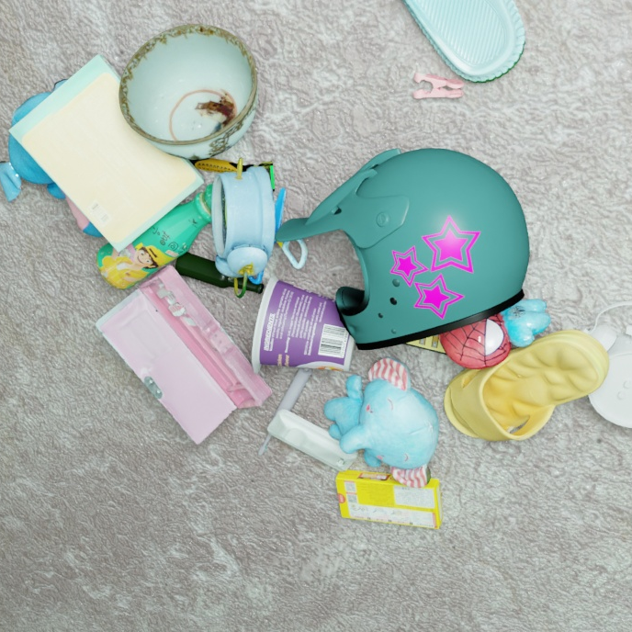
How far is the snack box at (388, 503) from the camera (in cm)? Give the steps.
Endpoints: (337, 492), (441, 504)
Real size ≈ 15.4 cm
Size in pixels = √((441 - 337)² + (504 - 492)²) = 105 px
Focal length ≈ 840 px
Depth = focal length · real size / size in pixels = 840 · 15.4 / 105 = 123.2 cm
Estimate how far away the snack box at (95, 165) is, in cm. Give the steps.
Endpoints: (53, 89), (160, 219)
Real size ≈ 20.6 cm
Size in pixels = √((160 - 53)² + (219 - 89)²) = 168 px
Depth = focal length · real size / size in pixels = 840 · 20.6 / 168 = 103.0 cm
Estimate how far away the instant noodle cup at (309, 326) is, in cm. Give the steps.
Endpoints: (252, 341), (354, 341)
Real size ≈ 13.2 cm
Size in pixels = 354 - 252 = 102 px
Depth = focal length · real size / size in pixels = 840 · 13.2 / 102 = 108.7 cm
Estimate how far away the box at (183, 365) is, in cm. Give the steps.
Endpoints: (130, 293), (228, 415)
Real size ≈ 21.8 cm
Size in pixels = √((228 - 130)² + (415 - 293)²) = 156 px
Depth = focal length · real size / size in pixels = 840 · 21.8 / 156 = 117.4 cm
